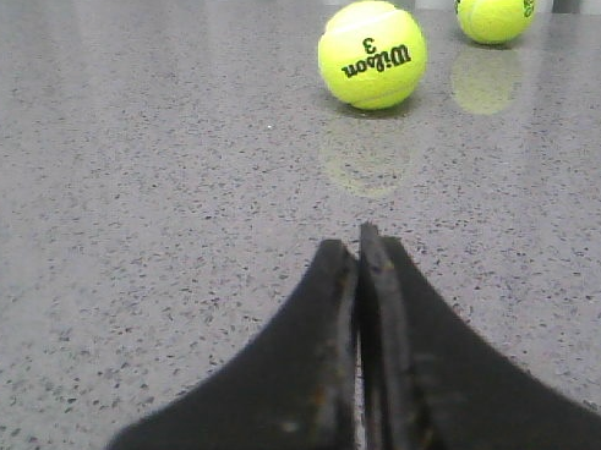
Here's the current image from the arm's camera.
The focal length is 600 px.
the Wilson tennis ball grasp width (millimetres):
65
